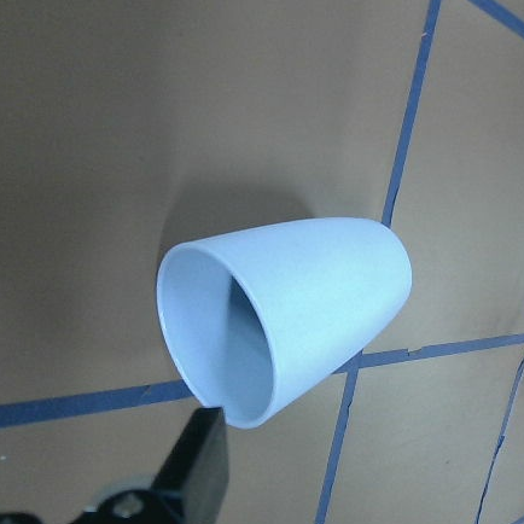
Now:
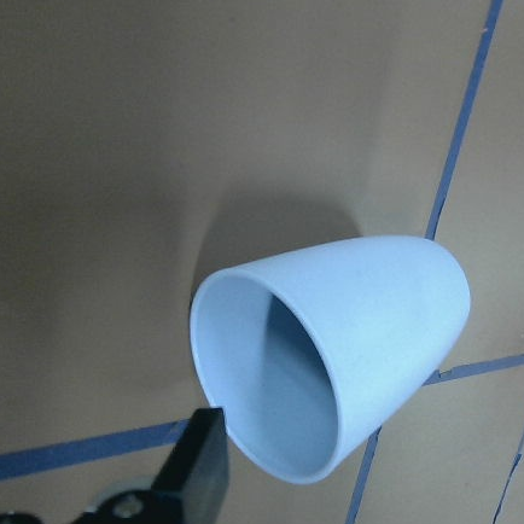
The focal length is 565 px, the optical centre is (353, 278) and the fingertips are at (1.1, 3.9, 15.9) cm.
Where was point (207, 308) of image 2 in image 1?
[169, 279]
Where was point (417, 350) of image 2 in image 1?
[355, 319]
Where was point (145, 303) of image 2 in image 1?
[114, 275]
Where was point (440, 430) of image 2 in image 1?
[414, 407]
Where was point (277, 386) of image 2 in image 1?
[239, 353]
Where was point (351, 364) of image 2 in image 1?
[289, 327]
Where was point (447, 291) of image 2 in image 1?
[388, 268]
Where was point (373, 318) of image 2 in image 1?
[314, 287]
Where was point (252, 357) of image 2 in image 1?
[215, 327]
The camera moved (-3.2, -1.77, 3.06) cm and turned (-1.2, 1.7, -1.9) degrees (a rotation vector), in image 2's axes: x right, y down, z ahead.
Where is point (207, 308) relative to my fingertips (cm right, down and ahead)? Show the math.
Same point in image 1: (169, 279)
Lens distortion: small
With the camera's turn undone = (169, 279) rotated by (1.2, -1.7, 1.9) degrees = (150, 261)
Disparity in x = 150 − 207 = -57 px
Pixels from centre = 150 − 353 = -203 px
Depth = (focal length × move right − pixels from centre × move ahead) / disparity = (565 × (-3.2) − (-203) × 3.06) / (-57) = (-1808 − (-621.18)) / (-57) = -1186.82 / (-57) = 20.8 cm
Right of the camera = (x − centre x) × depth / focal length = (207 − 353) × 20.8 / 565 = -5.4 cm
Down from the camera = (y − centre y) × depth / focal length = (308 − 278) × 20.8 / 565 = 1.1 cm
From the fingertips = (right, down, depth) − fingertips = (-5.4, 1.1, 20.8) − (1.1, 3.9, 15.9) = (-6.5, -2.8, 4.9) cm
Is that point where the fingertips would close? no
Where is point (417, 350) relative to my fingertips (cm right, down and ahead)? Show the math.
Same point in image 1: (355, 319)
Lens distortion: small
With the camera's turn undone = (355, 319) rotated by (1.2, -1.7, 1.9) degrees = (337, 307)
Disparity in x = 337 − 417 = -80 px
Pixels from centre = 337 − 353 = -16 px
Depth = (focal length × move right − pixels from centre × move ahead) / disparity = (565 × (-3.2) − (-16) × 3.06) / (-80) = (-1808 − (-48.96)) / (-80) = -1759.04 / (-80) = 22.0 cm
Right of the camera = (x − centre x) × depth / focal length = (417 − 353) × 22.0 / 565 = 2.5 cm
Down from the camera = (y − centre y) × depth / focal length = (350 − 278) × 22.0 / 565 = 2.8 cm
From the fingertips = (right, down, depth) − fingertips = (2.5, 2.8, 22.0) − (1.1, 3.9, 15.9) = (1.4, -1.1, 6.1) cm
Is that point where the fingertips would close? no
